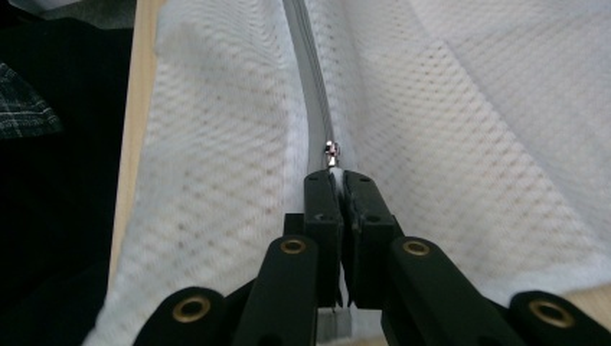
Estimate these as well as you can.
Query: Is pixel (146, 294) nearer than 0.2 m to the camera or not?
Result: yes
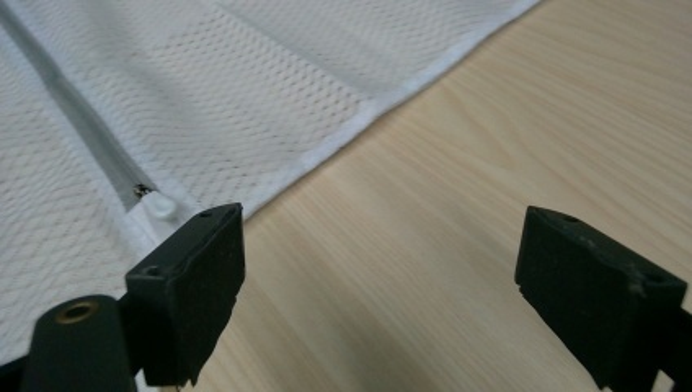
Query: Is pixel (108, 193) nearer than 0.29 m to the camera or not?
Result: yes
